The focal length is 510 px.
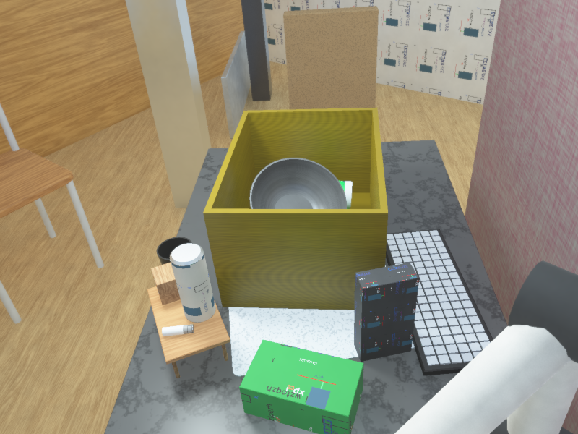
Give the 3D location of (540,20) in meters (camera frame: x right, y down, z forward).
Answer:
(0.500, -0.390, 1.010)

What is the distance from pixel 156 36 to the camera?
2.02 meters

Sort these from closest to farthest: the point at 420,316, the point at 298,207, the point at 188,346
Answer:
the point at 188,346 < the point at 420,316 < the point at 298,207

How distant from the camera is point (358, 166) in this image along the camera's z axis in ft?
3.94

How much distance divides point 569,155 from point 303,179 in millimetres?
481

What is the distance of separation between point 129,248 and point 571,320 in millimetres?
2122

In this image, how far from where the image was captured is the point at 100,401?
1.63 metres

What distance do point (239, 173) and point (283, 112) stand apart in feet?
0.61

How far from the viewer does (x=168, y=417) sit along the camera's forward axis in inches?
30.83

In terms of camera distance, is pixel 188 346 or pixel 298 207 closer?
pixel 188 346

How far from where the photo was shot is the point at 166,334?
82.3cm

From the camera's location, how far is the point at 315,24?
2068 mm

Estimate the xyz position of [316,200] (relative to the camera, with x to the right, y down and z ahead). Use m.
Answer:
(0.054, -0.032, 0.994)

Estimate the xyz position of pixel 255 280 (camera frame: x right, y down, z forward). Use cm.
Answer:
(-6.1, 11.4, 91.4)

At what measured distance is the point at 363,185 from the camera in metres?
1.23

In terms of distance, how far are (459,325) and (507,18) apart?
75.6 centimetres

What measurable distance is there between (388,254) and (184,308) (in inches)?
16.95

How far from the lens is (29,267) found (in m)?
2.21

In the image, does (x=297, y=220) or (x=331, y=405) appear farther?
(x=297, y=220)

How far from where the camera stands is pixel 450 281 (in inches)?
37.67

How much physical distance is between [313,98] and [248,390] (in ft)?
5.62

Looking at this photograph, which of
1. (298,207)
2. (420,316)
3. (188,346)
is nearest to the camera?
(188,346)

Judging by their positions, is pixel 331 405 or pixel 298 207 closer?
pixel 331 405
